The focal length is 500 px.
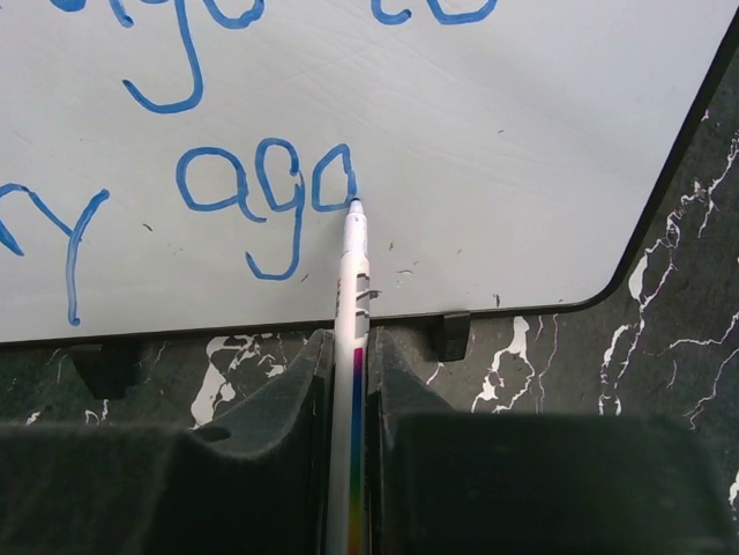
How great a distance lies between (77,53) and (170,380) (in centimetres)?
15.2

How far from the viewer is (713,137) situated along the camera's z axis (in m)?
0.30

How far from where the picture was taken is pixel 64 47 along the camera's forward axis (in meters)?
0.14

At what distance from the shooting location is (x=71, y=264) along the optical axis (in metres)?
0.19

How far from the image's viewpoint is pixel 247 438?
2.76 inches

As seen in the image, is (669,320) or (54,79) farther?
(669,320)

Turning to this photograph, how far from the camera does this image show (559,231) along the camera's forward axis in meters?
0.20

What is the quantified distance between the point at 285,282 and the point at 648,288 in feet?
0.67

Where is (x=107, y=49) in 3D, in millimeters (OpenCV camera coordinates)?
(-74, -65, 143)

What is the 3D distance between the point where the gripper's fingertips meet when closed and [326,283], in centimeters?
6.6

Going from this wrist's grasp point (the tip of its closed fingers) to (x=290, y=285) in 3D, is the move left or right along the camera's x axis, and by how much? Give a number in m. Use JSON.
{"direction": "left", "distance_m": 0.028}

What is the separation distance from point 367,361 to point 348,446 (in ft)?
0.09

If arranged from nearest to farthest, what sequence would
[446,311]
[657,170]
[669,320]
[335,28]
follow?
[335,28] < [657,170] < [446,311] < [669,320]

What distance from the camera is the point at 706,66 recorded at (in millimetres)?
159

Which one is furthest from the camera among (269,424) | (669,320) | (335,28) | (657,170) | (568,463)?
(669,320)

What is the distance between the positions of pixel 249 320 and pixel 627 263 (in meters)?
0.17

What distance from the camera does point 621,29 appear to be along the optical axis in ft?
0.49

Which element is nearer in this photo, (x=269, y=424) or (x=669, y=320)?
(x=269, y=424)

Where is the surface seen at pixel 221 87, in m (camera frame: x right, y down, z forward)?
(-0.045, -0.058, 0.153)

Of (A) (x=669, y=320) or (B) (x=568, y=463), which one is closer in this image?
(B) (x=568, y=463)

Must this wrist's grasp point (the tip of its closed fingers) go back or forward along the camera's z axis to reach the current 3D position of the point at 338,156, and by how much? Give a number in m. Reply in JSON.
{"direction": "forward", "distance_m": 0.023}

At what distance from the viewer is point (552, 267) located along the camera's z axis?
21.6 cm

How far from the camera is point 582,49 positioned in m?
0.15

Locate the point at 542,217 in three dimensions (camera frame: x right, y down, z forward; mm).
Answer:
(69, -24, 197)

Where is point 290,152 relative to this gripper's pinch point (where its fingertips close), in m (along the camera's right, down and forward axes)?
(-0.022, -0.061, 0.021)

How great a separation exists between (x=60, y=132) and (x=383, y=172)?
10.4 centimetres

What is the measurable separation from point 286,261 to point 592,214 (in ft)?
0.41
